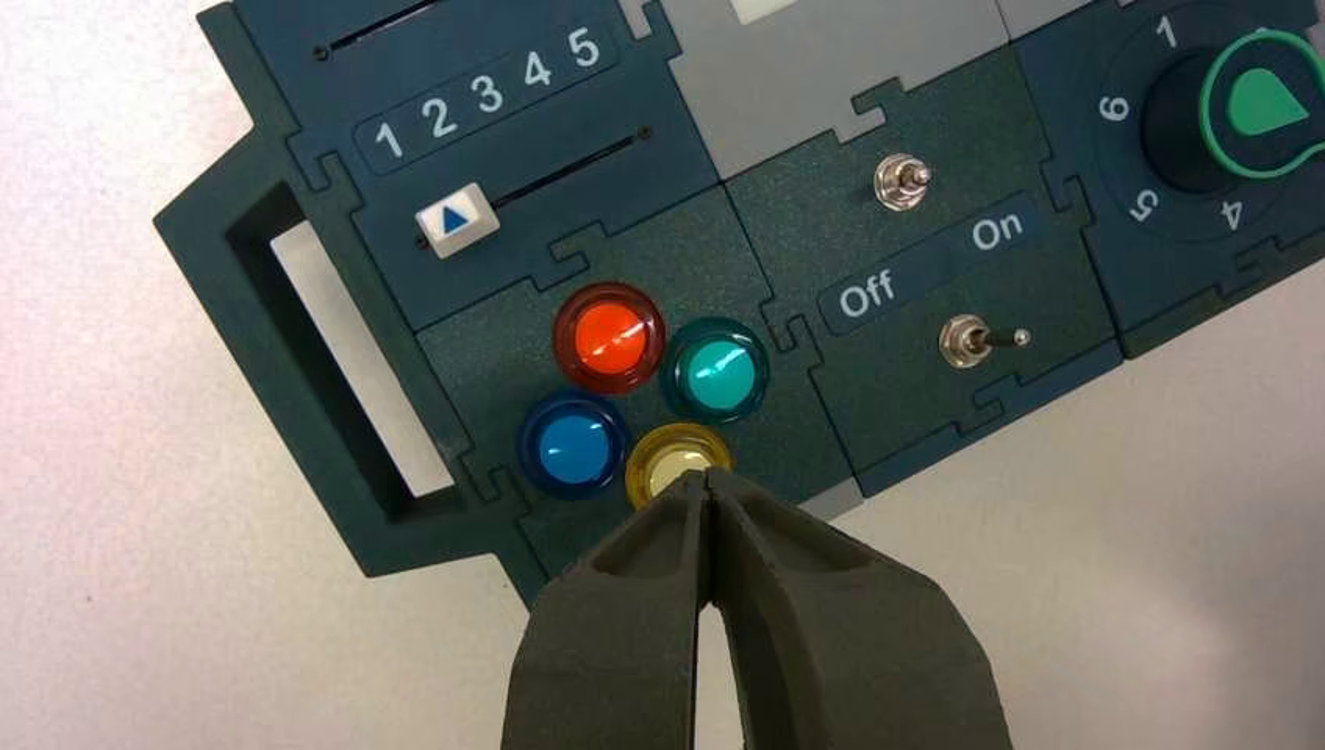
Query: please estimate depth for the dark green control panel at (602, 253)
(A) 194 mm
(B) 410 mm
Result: A
